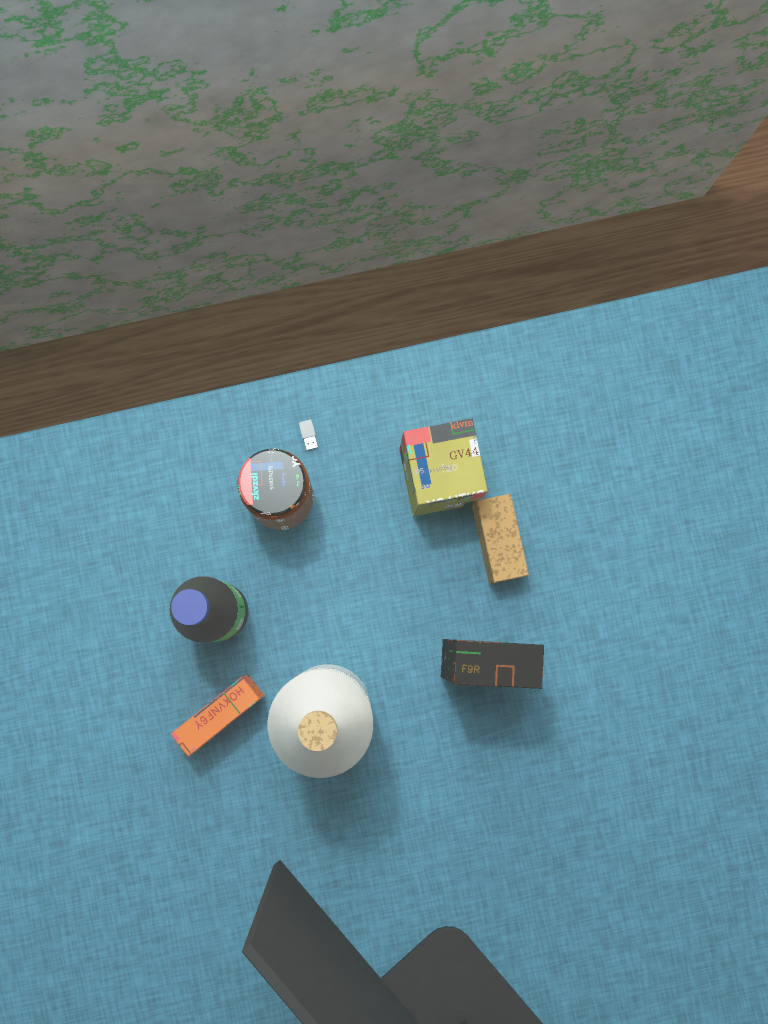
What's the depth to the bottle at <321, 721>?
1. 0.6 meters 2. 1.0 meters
2
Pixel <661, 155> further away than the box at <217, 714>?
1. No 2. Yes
2
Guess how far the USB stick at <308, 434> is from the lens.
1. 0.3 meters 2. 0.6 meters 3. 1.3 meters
3
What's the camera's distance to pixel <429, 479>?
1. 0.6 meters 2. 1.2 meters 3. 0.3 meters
2
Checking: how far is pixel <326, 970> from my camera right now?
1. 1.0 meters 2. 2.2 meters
1
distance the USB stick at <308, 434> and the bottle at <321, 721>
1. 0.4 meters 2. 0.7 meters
1
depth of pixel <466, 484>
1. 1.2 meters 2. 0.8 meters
1
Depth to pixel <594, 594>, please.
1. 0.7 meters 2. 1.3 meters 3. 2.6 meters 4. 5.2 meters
2
